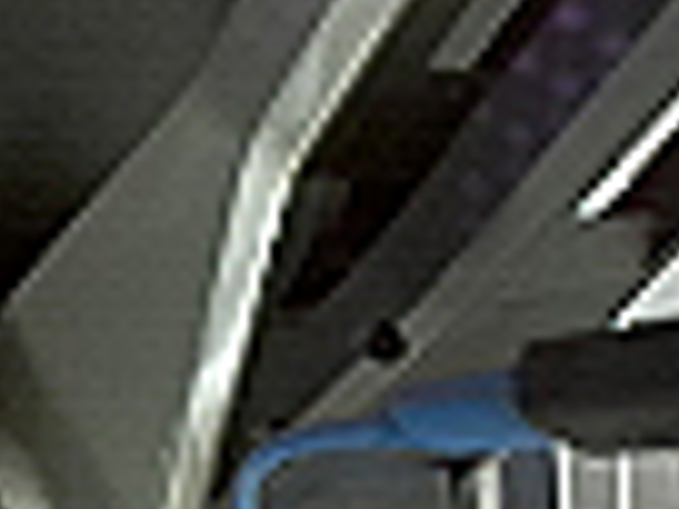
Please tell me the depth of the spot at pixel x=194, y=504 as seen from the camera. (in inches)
7.0
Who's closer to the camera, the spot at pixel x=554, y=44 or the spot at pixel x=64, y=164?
spot at pixel x=554, y=44
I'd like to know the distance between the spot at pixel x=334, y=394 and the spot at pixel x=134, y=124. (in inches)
7.2
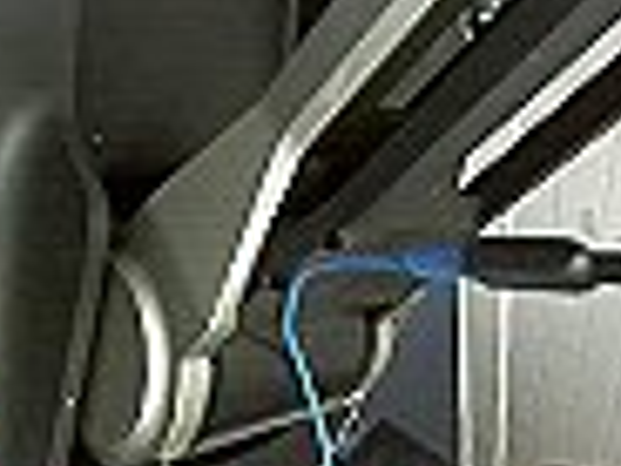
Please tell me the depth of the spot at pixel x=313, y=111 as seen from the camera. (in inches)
9.3
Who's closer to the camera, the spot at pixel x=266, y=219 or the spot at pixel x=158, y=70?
spot at pixel x=266, y=219
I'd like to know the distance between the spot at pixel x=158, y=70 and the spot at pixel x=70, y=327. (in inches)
6.7
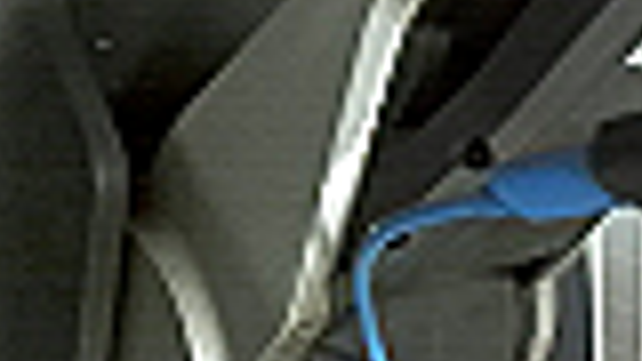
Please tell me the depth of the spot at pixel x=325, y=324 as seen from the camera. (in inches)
7.6
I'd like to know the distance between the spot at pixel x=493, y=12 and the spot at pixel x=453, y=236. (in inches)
2.6
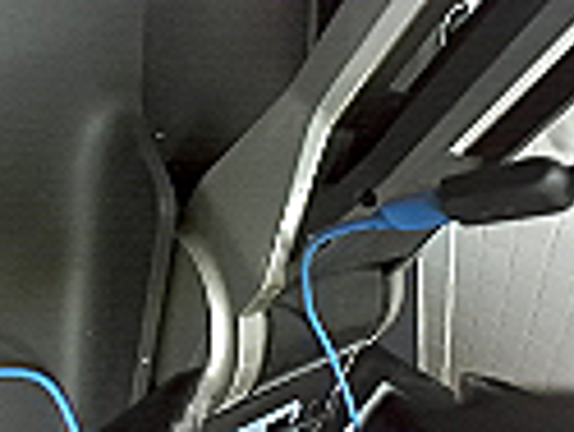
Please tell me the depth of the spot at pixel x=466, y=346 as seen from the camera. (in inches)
59.7
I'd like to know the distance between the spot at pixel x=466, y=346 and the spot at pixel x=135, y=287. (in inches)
60.8
